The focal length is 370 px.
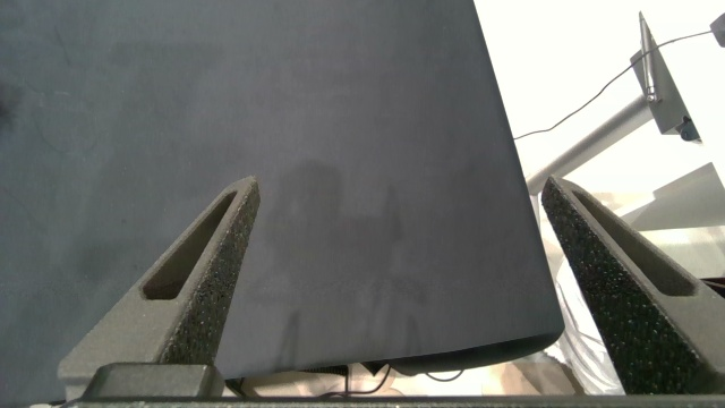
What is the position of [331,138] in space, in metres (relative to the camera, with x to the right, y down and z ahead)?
(-0.038, -0.069, 0.383)

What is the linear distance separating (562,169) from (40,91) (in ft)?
2.841

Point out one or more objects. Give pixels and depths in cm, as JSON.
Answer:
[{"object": "metal stand", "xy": [612, 125], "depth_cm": 64.0}]

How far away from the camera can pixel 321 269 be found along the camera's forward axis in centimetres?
33.7

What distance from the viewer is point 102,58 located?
14.95 inches

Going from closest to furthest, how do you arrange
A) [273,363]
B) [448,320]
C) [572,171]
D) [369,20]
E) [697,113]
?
1. [273,363]
2. [448,320]
3. [369,20]
4. [697,113]
5. [572,171]

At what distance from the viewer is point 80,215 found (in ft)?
1.066

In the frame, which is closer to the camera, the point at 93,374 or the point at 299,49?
the point at 93,374

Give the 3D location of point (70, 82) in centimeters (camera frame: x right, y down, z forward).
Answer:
(-29.8, -12.3, 36.6)

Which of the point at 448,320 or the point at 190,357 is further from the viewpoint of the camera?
the point at 448,320

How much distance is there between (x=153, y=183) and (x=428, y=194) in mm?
265

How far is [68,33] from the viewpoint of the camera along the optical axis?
384mm

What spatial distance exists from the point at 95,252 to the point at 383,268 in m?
0.252

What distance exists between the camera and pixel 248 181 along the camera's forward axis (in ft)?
0.384

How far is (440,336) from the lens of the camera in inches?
13.03

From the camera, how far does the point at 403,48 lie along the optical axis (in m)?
0.436

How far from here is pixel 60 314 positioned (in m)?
0.295

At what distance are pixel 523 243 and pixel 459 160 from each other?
0.353ft
